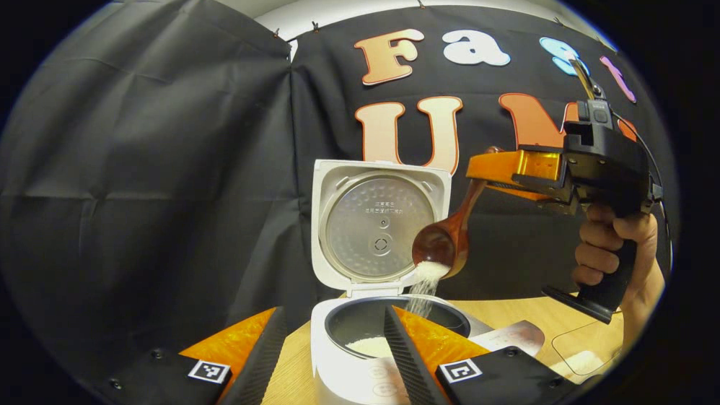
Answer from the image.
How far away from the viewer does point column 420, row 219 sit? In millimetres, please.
About 413 mm
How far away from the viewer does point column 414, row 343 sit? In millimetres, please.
About 94 mm
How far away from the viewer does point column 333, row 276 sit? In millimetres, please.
About 393 mm
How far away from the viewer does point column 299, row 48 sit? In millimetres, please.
About 935 mm
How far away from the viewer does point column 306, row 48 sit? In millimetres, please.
About 912 mm
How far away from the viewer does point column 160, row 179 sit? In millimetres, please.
About 408 mm
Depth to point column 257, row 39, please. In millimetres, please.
About 745 mm
